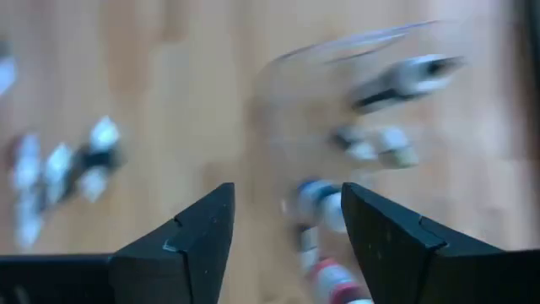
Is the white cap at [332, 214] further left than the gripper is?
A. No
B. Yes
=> A
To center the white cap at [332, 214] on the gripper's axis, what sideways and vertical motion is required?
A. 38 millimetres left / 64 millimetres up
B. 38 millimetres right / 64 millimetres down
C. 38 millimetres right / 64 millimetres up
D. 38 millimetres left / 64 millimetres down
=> B
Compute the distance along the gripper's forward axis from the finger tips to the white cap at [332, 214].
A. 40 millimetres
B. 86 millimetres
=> B
